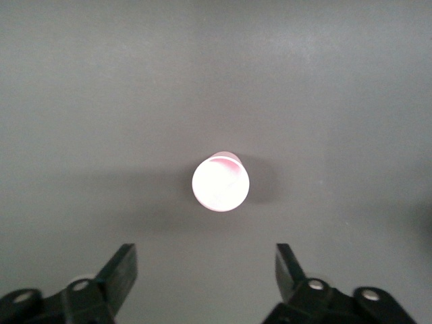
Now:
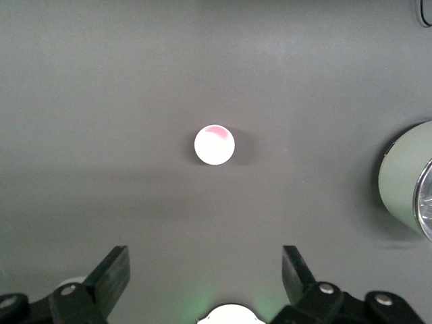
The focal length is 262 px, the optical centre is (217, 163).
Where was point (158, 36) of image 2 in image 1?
[142, 38]
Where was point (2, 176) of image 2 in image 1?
out of view
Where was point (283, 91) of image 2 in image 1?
[314, 102]
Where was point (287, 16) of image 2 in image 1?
out of view
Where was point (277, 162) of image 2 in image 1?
[310, 198]
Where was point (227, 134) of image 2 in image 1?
[239, 167]
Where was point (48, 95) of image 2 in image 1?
[10, 123]
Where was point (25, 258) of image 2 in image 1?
out of view
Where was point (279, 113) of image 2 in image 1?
[310, 131]
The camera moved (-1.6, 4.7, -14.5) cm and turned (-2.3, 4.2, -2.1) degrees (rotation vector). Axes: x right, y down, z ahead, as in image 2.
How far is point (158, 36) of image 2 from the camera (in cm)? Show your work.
In image 1: (142, 38)
Lens distortion: small
With the camera's turn undone = (142, 38) rotated by (2.3, -4.2, 2.1) degrees = (124, 18)
Parallax in x = 124 - 158 = -34 px
Pixels from centre = 124 - 217 = -93 px
Depth = (focal length · move right - pixels from centre · move ahead) / parallax = (262 · (-1.6) - (-93) · (-14.5)) / (-34) = (-419.2 - 1348.5) / (-34) = -1767.7 / (-34) = 52.0 cm
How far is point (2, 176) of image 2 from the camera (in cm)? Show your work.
In image 1: out of view, so can't triangulate
Depth ≈ 59.9 cm
